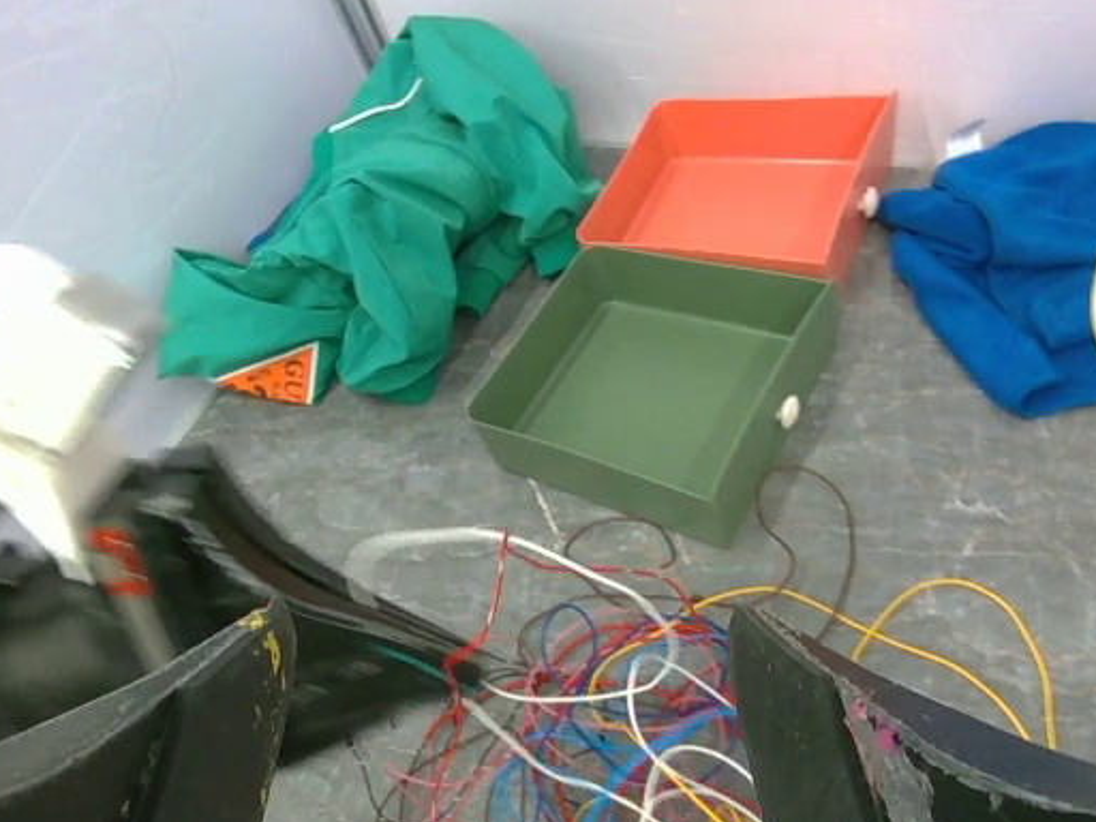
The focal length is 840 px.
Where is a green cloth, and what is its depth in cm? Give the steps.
Location: (431, 198)
Endpoints: (273, 356), (549, 82)
Apparent size = sqrt((549 - 273)^2 + (356 - 82)^2) = 389 px
Actual size ≈ 32.6 cm
Distance = focal length * actual size / apparent size = 840 * 32.6 / 389 = 70.4 cm
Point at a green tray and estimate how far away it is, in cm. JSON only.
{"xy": [636, 397], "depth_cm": 62.2}
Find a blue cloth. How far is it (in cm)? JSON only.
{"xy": [998, 247], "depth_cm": 54.7}
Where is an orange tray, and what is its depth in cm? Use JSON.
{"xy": [754, 183], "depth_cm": 70.8}
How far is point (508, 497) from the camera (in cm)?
61.1
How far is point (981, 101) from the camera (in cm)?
62.6
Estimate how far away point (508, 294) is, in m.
0.73
